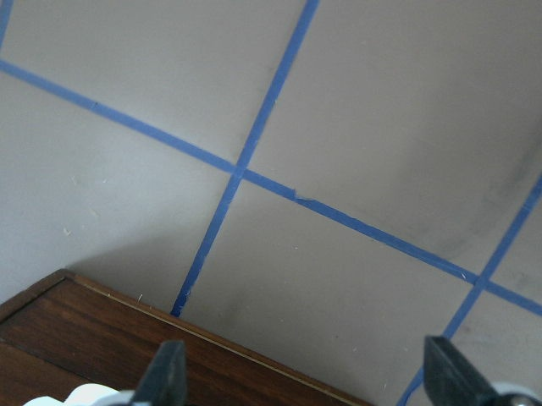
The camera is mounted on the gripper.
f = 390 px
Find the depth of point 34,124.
approx. 14.1 in

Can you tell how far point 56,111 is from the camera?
approx. 13.9 in

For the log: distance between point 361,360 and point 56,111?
approx. 14.6 in

